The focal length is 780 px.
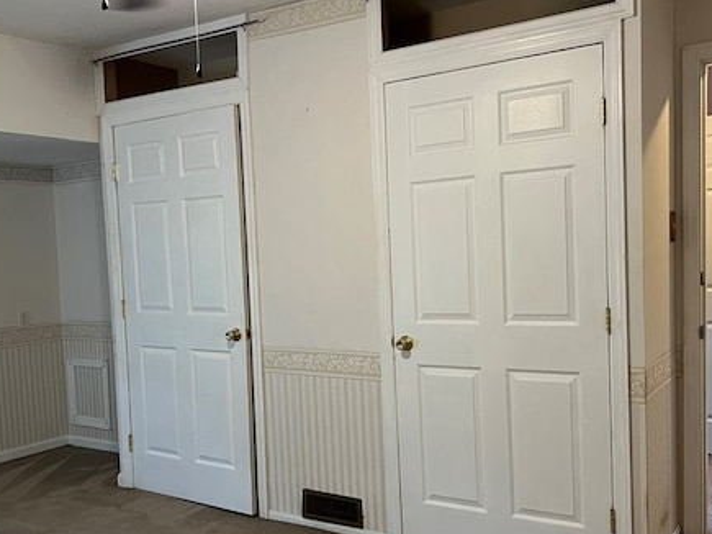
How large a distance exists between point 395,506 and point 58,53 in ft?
9.20

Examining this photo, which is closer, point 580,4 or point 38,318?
point 580,4

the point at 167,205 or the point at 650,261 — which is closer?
the point at 650,261

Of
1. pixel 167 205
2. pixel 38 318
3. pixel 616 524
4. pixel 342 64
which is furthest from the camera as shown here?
pixel 38 318

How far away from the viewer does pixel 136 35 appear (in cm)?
388

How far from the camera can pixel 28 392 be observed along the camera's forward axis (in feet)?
16.8

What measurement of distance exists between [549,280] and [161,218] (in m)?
2.05

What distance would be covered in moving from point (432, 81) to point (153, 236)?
1732 millimetres

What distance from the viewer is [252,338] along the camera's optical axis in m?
3.73

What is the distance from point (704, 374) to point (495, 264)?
1058 millimetres

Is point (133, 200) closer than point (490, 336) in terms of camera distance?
No

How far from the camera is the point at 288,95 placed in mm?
3531

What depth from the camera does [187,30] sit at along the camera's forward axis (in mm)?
3800

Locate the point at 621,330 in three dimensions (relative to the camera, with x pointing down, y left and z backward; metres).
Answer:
(0.23, -0.94, -2.81)

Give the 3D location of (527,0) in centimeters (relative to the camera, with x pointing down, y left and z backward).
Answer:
(-100, -65, -304)

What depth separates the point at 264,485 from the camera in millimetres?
3719

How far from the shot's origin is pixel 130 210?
4.12 m

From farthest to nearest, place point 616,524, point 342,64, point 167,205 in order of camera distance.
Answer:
point 167,205 → point 342,64 → point 616,524

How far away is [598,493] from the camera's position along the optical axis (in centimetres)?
289

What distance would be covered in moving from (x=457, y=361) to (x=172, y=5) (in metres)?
1.95

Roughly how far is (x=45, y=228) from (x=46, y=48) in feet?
5.57

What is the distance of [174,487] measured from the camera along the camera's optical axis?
13.3 ft

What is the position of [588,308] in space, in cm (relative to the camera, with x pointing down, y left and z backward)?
(15, -84, -287)
